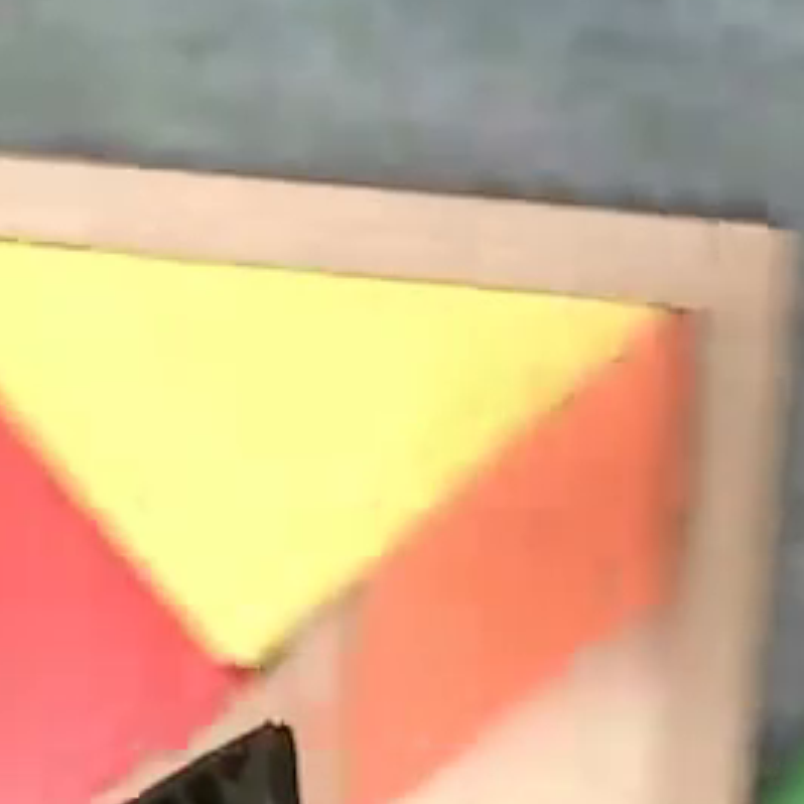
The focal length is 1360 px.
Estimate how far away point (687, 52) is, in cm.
17.1
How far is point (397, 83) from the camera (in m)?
0.17
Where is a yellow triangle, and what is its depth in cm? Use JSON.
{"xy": [255, 427], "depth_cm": 16.7}
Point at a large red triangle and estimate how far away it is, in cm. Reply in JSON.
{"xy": [22, 669], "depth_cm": 17.0}
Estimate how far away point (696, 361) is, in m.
0.17
